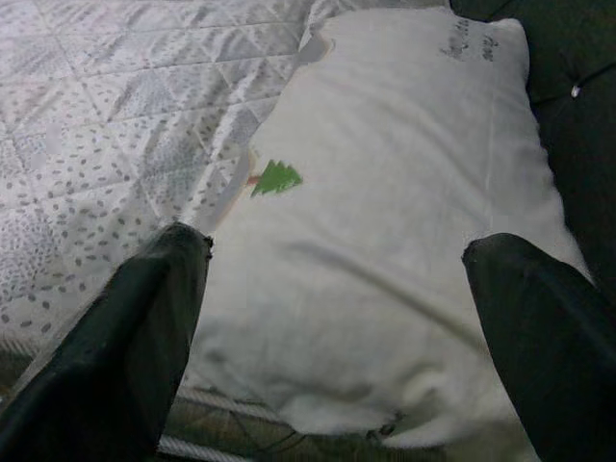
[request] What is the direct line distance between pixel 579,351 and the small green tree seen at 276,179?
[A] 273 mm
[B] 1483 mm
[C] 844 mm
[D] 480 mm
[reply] [A] 273 mm
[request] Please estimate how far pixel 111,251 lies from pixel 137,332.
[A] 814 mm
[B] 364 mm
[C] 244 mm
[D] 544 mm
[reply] [B] 364 mm
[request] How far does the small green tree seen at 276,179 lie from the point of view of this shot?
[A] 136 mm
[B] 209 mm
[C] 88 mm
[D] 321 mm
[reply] [D] 321 mm
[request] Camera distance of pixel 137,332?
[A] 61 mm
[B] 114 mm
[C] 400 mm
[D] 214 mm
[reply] [A] 61 mm
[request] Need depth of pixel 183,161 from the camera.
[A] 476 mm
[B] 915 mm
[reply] [A] 476 mm
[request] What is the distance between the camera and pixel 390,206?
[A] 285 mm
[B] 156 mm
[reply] [A] 285 mm
